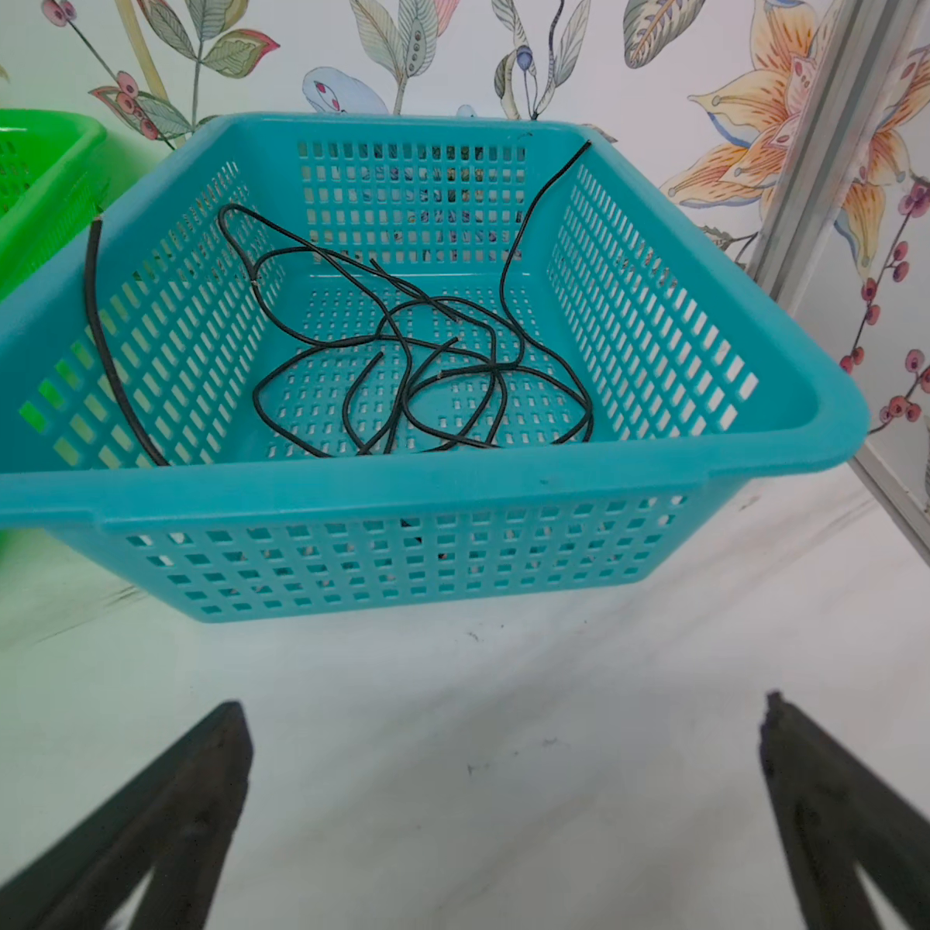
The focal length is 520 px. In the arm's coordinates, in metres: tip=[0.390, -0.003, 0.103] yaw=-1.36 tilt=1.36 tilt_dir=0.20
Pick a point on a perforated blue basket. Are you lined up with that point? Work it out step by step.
Perforated blue basket: pixel (710, 389)
Going straight down, the gripper lands at: (489, 892)
Error right in the image ≈ 0.081 m
Error up in the image ≈ 0.135 m
Image right, in the arm's axes = (cos(yaw), sin(yaw)) = (cos(-1.36), sin(-1.36)) = (0.209, -0.978)
Image up, in the arm's axes = (-sin(yaw), cos(yaw)) = (0.978, 0.209)
Move = error right × image right + error up × image up = 0.081 × (0.209, -0.978) + 0.135 × (0.978, 0.209) = (0.149, -0.051) m
New position = tip + move = (0.390, -0.003) + (0.149, -0.051) = (0.539, -0.054) m
Length of the move = √(0.149² + (-0.051)²) = 0.157 m
Lined up (within 0.02 m)? 0.157 ≥ 0.02, so no
